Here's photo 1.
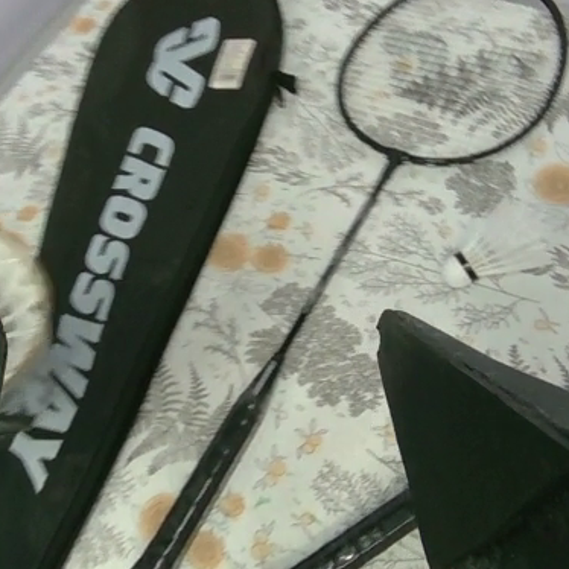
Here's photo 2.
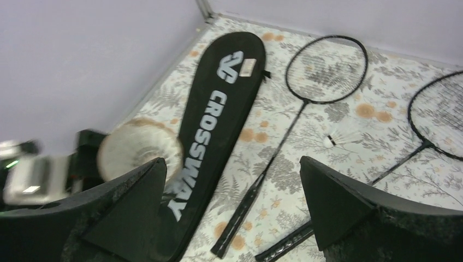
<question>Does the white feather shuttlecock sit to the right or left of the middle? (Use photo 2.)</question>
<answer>right</answer>
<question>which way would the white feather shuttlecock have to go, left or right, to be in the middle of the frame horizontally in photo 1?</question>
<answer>left</answer>
